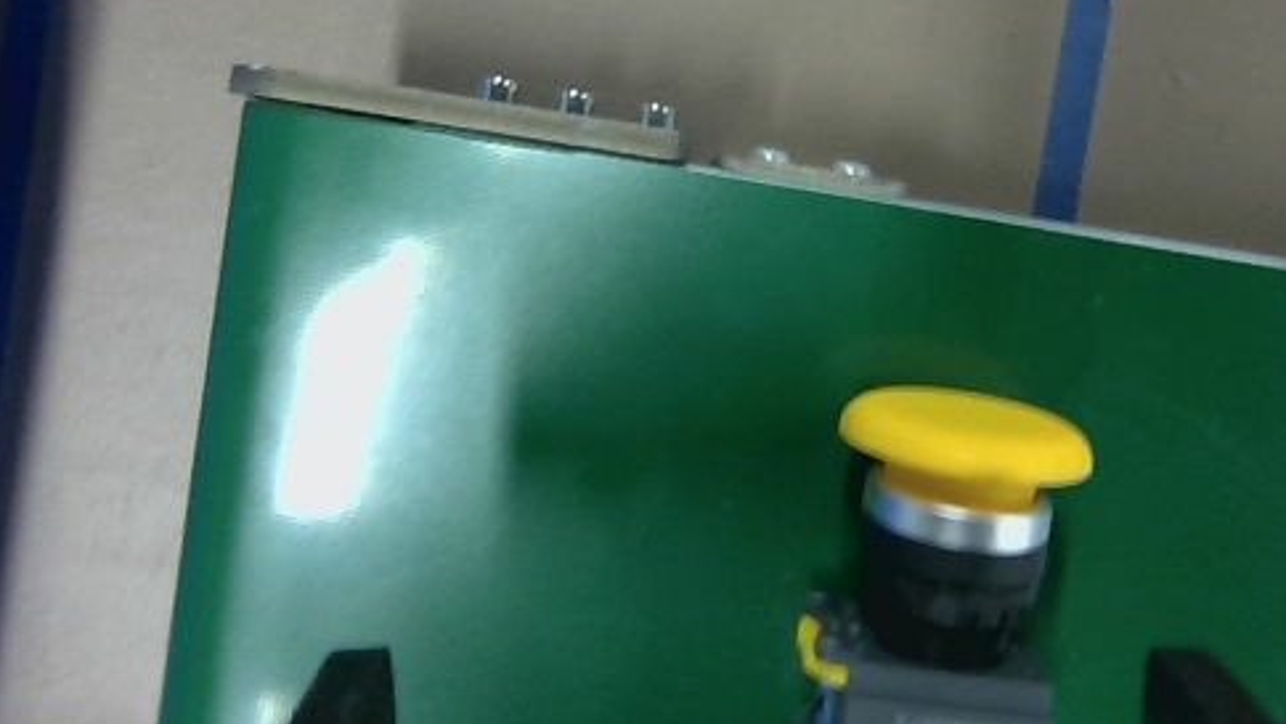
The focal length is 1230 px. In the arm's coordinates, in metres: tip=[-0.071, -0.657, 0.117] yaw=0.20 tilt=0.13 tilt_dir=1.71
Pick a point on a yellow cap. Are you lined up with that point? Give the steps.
Yellow cap: pixel (953, 446)
Spot straight below the gripper: (756, 562)
Error right in the image ~ 0.034 m
Error up in the image ~ 0.022 m
Image right, in the arm's axes = (cos(yaw), sin(yaw)) = (cos(0.20), sin(0.20)) = (0.980, 0.199)
Image up, in the arm's axes = (-sin(yaw), cos(yaw)) = (-0.199, 0.980)
Move = error right * image right + error up * image up = 0.034 * (0.980, 0.199) + 0.022 * (-0.199, 0.980) = (0.029, 0.028) m
Goal = tip + move = (-0.071, -0.657) + (0.029, 0.028) = (-0.042, -0.629) m
Distance to move = sqrt(0.029**2 + 0.028**2) = 0.040 m
Lined up (within 0.02 m)? 0.040 >= 0.02, so no
